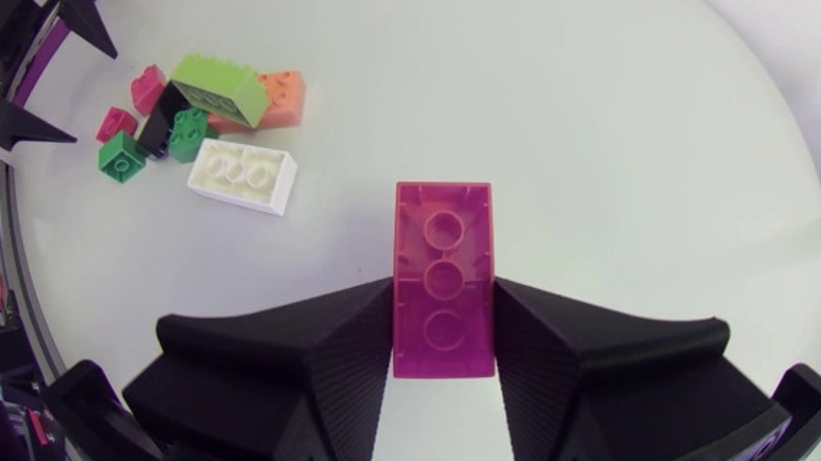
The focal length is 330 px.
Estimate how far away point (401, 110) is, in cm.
20.0
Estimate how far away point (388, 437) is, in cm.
14.0
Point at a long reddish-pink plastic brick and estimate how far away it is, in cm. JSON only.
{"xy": [441, 249], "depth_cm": 10.9}
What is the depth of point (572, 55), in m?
0.235
